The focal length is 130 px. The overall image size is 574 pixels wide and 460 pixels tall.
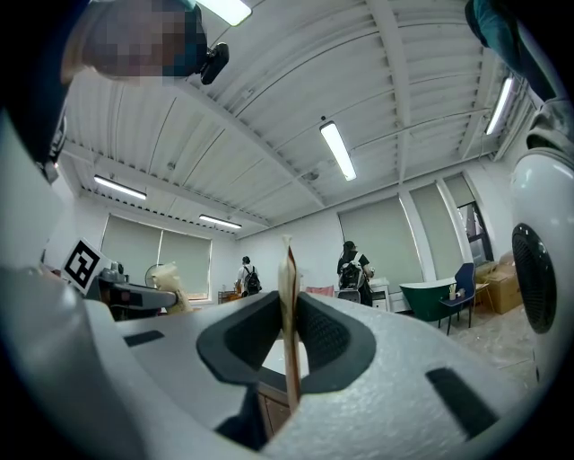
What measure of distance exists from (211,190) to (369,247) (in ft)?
12.360

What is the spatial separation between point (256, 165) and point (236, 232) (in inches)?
150.15

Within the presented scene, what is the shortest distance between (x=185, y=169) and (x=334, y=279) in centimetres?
385.3

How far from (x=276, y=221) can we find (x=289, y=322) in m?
4.229

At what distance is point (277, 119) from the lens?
4.726ft

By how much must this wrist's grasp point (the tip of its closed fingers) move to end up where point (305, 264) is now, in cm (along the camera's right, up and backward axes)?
(47.8, -95.7, -342.0)

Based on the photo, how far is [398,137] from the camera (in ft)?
5.208

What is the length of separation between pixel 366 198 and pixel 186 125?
147.23 inches

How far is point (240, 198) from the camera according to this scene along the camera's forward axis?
3054 mm

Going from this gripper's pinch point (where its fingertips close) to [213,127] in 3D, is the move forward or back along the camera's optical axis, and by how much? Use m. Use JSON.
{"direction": "forward", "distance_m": 1.286}

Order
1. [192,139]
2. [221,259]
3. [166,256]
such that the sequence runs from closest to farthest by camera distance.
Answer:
[192,139] < [166,256] < [221,259]

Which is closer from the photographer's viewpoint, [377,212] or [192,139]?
[192,139]

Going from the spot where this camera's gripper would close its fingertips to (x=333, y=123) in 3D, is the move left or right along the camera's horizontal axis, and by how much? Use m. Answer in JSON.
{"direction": "right", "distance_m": 0.503}

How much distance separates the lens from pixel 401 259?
238.1cm

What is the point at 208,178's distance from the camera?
7.528 feet

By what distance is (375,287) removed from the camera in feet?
6.646

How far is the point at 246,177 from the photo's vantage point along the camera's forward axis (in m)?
2.428

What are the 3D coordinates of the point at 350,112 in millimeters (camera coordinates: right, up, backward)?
(809, 1478, -1353)

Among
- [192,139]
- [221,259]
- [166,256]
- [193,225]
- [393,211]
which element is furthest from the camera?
[221,259]

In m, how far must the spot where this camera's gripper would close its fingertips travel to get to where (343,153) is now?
2.003

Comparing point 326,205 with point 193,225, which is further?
point 193,225

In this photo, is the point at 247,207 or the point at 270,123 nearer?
the point at 270,123

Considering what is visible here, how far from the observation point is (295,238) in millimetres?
3928

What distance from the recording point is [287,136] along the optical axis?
1694 mm

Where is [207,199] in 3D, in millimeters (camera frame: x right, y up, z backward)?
(-1891, 635, -2892)

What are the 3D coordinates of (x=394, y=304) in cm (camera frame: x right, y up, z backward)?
(204.1, -148.3, -199.0)

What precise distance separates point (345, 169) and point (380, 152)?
2.907 ft
